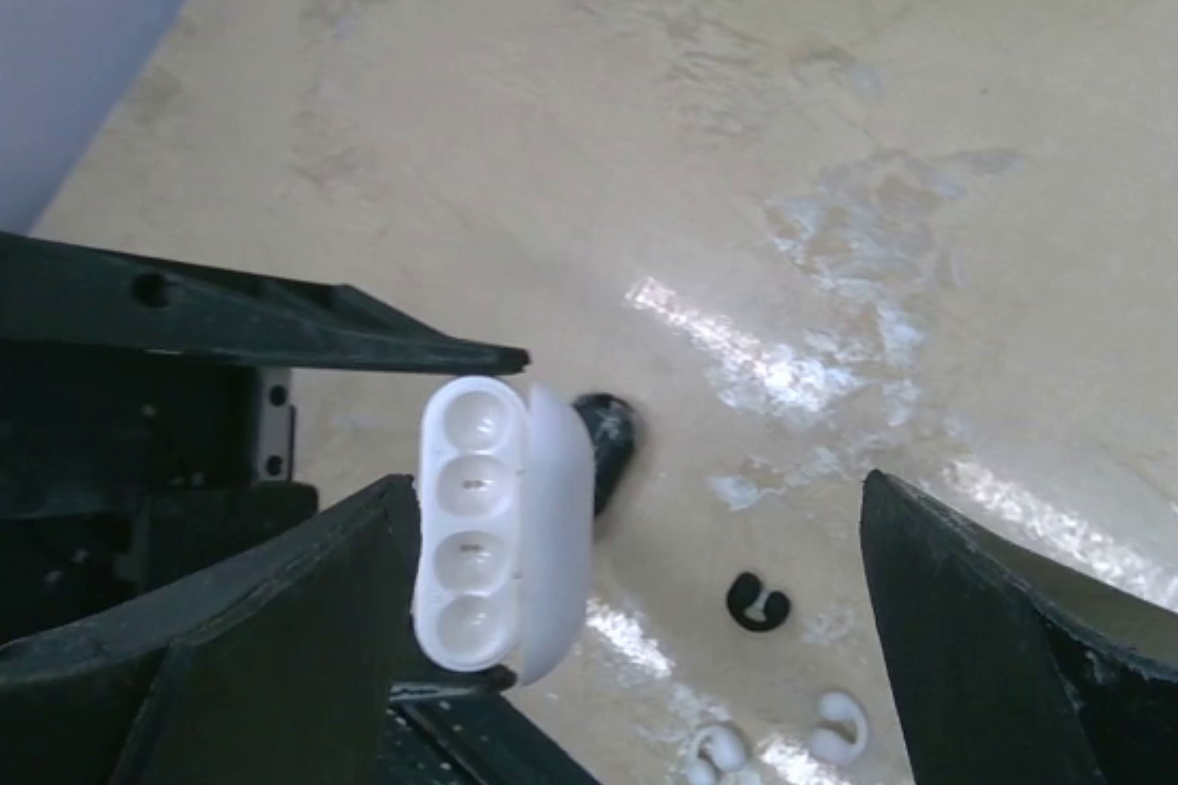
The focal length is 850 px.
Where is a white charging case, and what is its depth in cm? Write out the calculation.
Position in the image: (507, 464)
Endpoints: (498, 664), (512, 388)
Size in pixels = √((512 - 498)² + (664 - 388)²) = 276 px
Actual size ≈ 6.1 cm
Depth = focal length × actual size / size in pixels = 850 × 6.1 / 276 = 18.8 cm
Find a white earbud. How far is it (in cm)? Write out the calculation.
Position in the image: (840, 741)
Endpoints: (833, 765), (849, 696)
Size in pixels = √((849 - 833)² + (765 - 696)²) = 71 px
Actual size ≈ 2.8 cm
Depth = focal length × actual size / size in pixels = 850 × 2.8 / 71 = 33.5 cm
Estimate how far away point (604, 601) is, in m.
0.39
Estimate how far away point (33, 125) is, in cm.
59.8
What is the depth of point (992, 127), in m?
0.39
